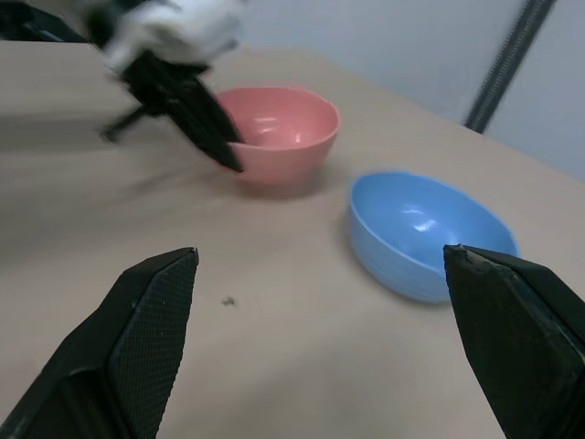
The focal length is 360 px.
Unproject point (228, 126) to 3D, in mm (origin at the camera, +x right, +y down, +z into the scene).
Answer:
(-53, -83, 323)

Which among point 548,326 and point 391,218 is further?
point 391,218

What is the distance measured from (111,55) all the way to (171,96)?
4.7cm

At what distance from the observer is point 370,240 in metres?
0.25

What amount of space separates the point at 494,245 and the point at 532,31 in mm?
733

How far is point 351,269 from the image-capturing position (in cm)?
28.8

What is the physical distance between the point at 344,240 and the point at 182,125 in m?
0.16

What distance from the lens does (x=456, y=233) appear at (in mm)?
320

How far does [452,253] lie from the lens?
9.6 cm

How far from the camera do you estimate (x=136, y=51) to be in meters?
0.24

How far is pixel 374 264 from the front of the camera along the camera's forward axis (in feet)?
0.86

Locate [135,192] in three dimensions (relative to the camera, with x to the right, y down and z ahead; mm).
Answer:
(-130, -23, 307)

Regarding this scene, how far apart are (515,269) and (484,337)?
1.7 centimetres

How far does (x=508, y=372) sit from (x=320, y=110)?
0.34 m

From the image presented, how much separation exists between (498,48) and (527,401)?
0.97 meters

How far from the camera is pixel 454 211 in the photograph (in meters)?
0.33

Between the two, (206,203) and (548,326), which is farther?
(206,203)

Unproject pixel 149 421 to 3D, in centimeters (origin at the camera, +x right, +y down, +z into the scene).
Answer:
(-2.6, 3.9, 6.8)

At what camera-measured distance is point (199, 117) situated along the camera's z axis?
10.98 inches

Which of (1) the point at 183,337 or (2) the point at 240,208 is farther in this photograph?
(2) the point at 240,208

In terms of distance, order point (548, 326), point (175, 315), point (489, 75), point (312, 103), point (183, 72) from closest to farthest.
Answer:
1. point (548, 326)
2. point (175, 315)
3. point (183, 72)
4. point (312, 103)
5. point (489, 75)

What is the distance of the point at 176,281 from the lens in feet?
0.28

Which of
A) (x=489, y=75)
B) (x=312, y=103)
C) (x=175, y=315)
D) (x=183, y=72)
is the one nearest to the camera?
(x=175, y=315)
